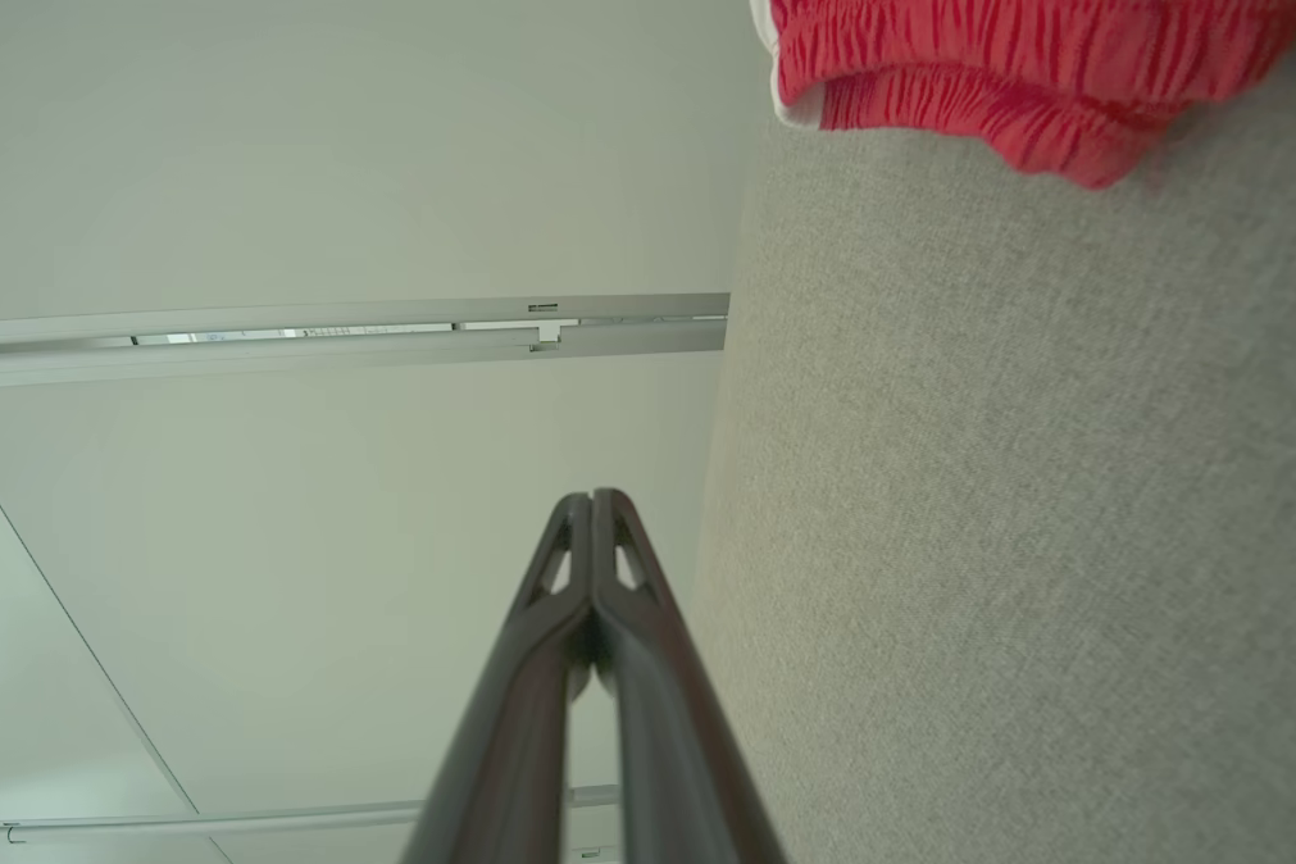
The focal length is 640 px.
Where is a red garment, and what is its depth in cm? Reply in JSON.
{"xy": [1059, 78], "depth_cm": 10.5}
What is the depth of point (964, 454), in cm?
18.3
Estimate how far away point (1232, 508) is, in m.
0.114
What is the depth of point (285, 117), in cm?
62.3
